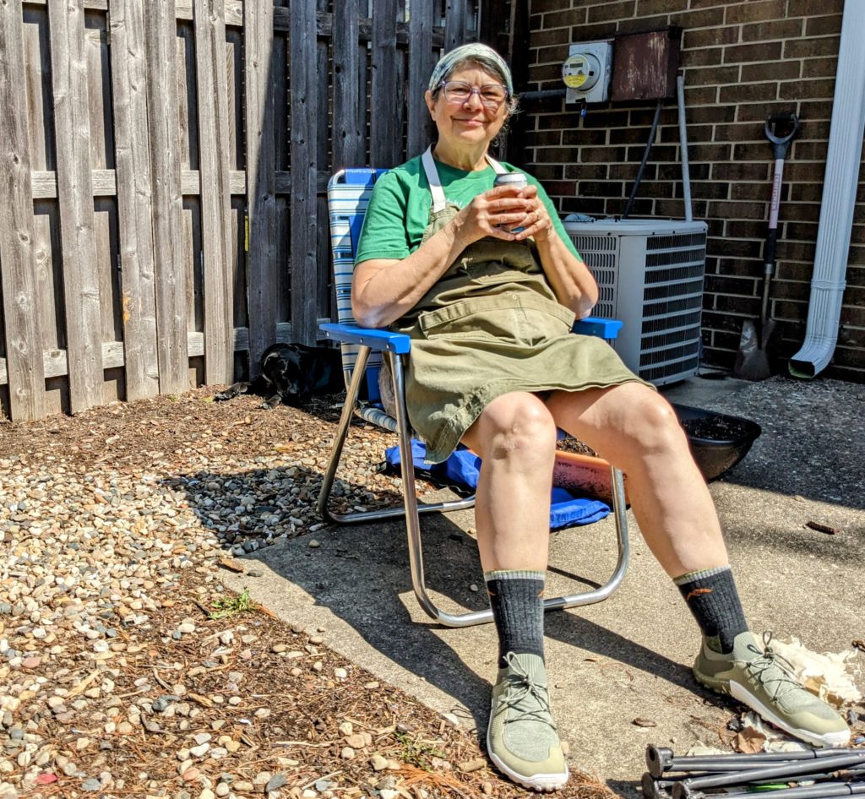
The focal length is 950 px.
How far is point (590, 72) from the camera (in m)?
5.488
